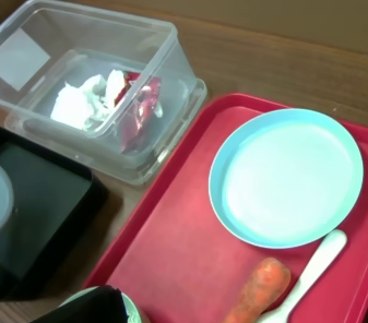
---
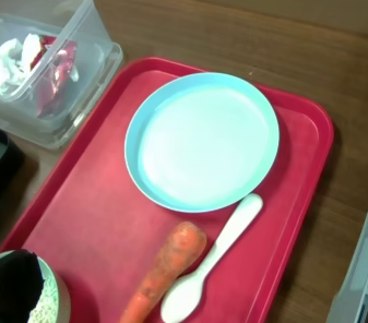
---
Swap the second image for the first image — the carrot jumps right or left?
Right.
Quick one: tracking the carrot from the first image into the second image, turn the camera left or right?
Left.
